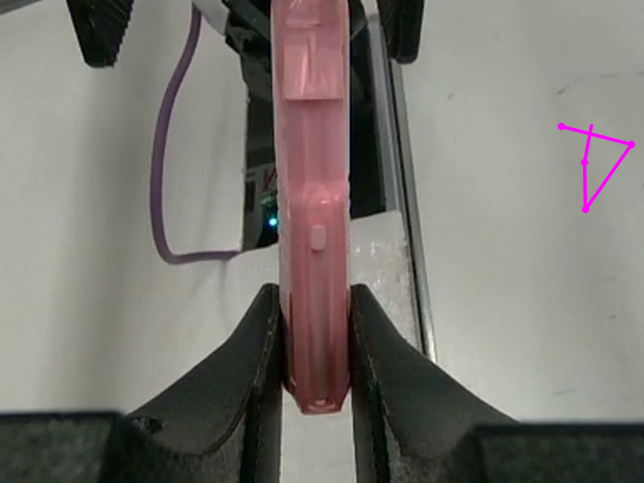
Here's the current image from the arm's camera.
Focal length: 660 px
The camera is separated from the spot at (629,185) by 41.9 cm.
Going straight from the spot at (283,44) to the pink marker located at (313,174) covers 2.2 cm.
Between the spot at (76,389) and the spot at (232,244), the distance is 15.7 cm.
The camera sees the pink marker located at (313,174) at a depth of 11.1 cm.
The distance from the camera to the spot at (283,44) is 10.2 cm.
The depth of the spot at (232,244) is 51.1 cm.
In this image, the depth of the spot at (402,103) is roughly 51.8 cm.
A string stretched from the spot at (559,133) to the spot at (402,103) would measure 12.4 cm.
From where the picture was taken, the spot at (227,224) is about 52.2 cm away.
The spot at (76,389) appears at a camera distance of 49.7 cm.
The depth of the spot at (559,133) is 45.5 cm.
